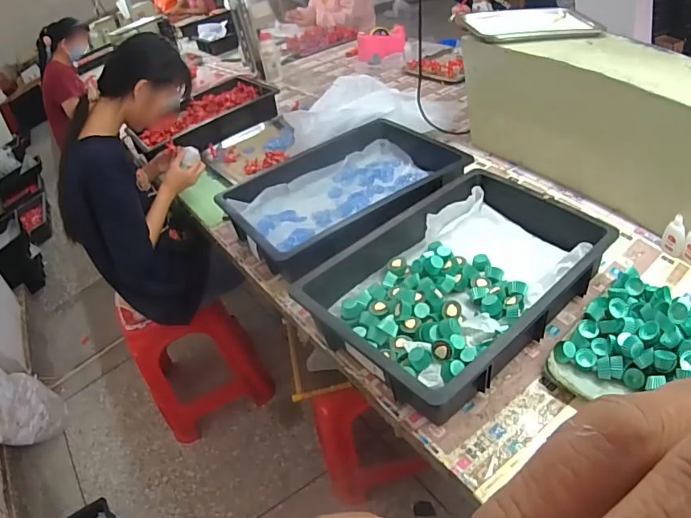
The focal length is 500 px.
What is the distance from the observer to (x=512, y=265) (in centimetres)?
81.1

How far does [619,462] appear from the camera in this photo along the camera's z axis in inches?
2.97

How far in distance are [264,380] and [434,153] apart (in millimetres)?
945

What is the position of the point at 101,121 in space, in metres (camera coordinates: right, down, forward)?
(-0.574, -0.343, 1.048)

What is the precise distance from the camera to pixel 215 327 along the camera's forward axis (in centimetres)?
142.5

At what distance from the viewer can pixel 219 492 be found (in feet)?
4.620

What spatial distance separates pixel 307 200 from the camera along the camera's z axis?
1.113 meters

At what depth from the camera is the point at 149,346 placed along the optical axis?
1335mm

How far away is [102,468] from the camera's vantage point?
1.526 meters

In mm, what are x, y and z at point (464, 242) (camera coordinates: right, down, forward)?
(211, -31, 869)

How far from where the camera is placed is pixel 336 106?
1.119 meters

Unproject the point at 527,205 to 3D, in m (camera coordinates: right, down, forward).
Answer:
(0.328, -0.104, 0.860)

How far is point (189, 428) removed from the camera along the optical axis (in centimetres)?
154.9
